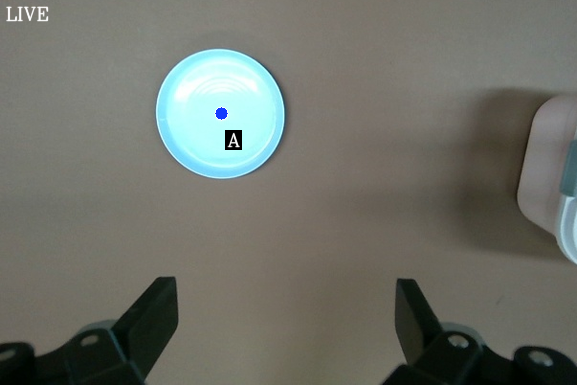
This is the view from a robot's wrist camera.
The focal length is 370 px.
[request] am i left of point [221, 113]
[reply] No
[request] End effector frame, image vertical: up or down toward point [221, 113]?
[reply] Up
